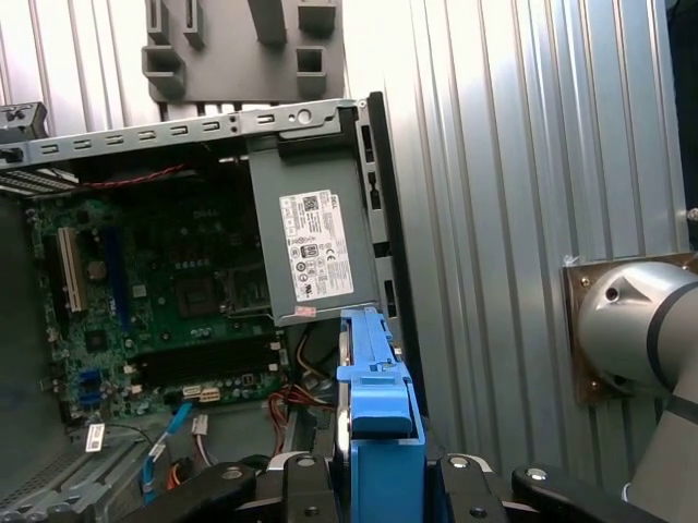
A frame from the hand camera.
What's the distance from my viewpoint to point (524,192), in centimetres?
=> 49 cm
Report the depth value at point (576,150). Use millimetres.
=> 488 mm
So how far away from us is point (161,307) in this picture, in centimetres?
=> 45 cm
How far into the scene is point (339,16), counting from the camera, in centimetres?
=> 47 cm
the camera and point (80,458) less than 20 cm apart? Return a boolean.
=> false
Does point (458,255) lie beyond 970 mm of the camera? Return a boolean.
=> false
